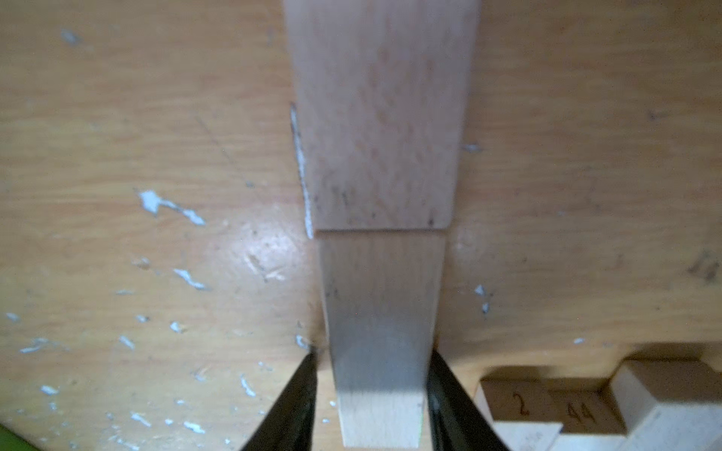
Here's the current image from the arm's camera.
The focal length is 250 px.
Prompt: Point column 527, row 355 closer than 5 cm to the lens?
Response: no

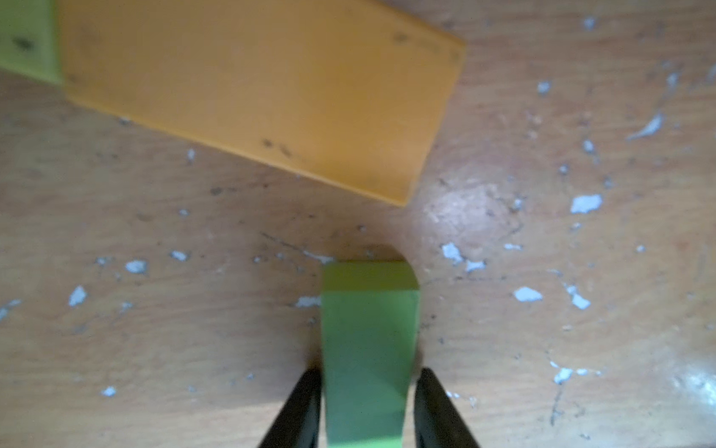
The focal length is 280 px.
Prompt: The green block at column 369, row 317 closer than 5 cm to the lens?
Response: no

